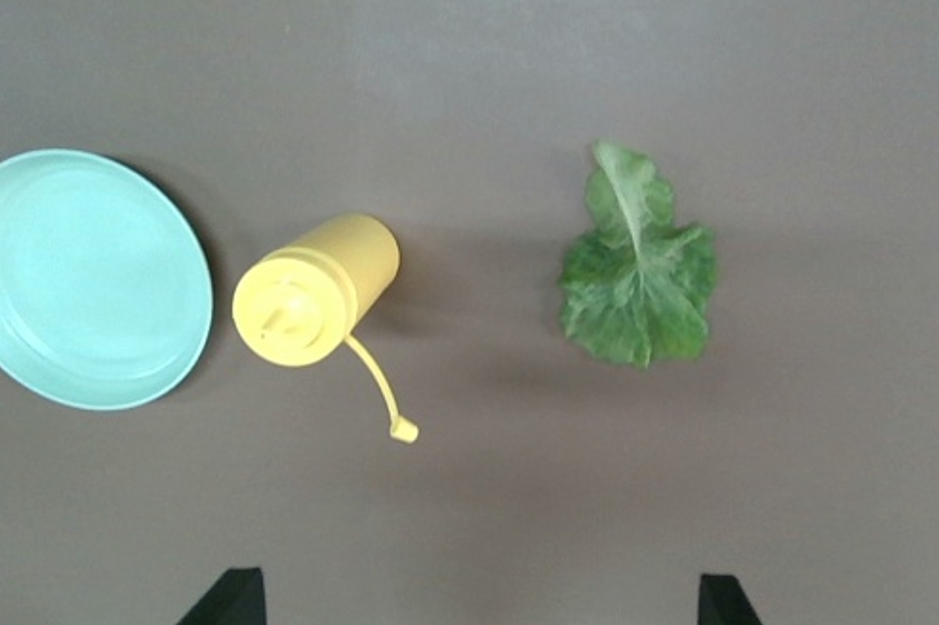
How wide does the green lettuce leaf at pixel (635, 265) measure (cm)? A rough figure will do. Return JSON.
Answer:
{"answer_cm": 11}
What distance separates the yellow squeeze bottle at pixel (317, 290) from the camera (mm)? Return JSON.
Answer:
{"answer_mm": 394}
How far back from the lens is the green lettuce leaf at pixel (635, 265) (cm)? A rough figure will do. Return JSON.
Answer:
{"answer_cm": 53}
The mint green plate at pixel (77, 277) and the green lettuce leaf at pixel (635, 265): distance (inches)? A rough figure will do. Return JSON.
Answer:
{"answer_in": 17}
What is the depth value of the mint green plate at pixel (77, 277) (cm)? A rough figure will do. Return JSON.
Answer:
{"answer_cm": 56}
